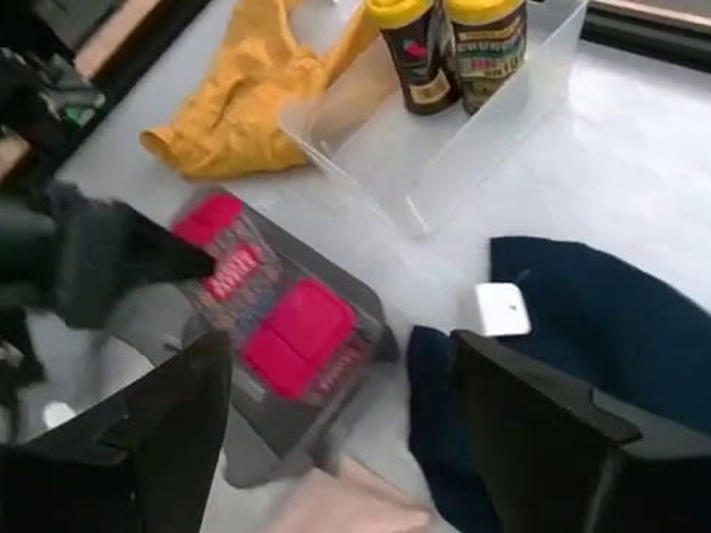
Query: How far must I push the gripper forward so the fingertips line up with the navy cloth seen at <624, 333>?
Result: That'd be 15.6 cm.
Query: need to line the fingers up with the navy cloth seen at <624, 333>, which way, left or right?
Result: My answer: right.
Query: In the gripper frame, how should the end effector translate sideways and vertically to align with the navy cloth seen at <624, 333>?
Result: Move the gripper 18.3 cm right and 8.0 cm down.
